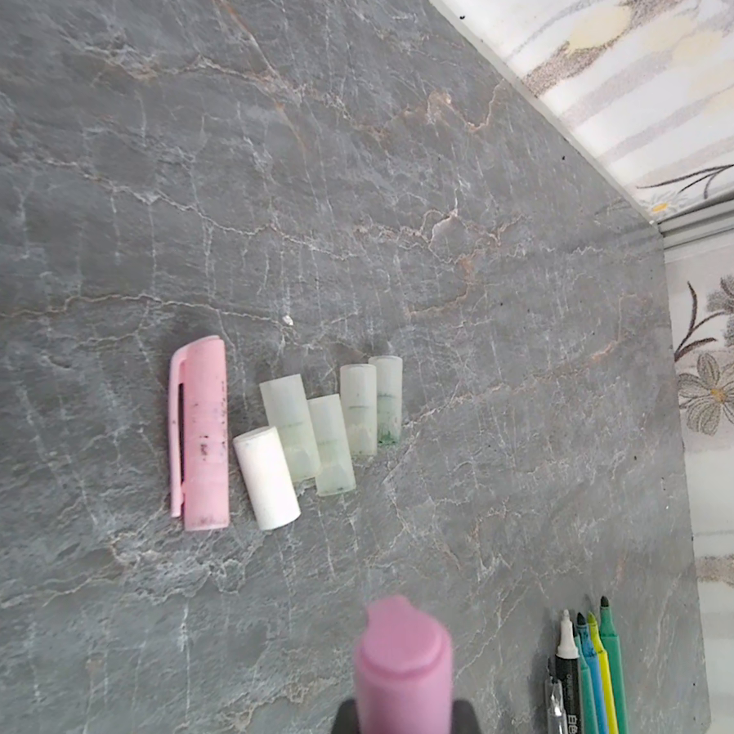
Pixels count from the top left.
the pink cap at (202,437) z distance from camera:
17 centimeters
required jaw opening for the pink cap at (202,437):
2 centimeters
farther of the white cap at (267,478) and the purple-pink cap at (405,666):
the white cap
